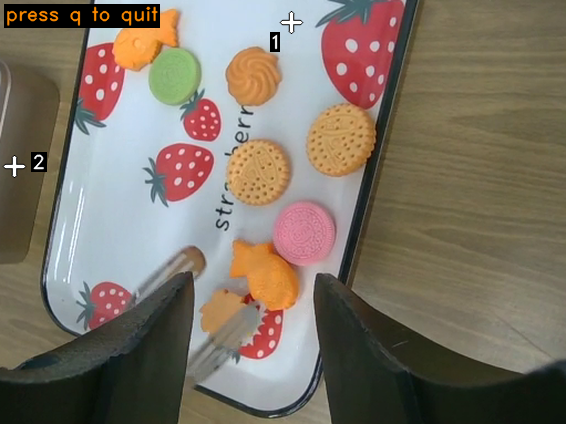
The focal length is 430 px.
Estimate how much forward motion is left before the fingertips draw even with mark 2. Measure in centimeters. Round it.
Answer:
21
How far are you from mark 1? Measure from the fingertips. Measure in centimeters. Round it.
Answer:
24
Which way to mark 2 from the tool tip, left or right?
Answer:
left
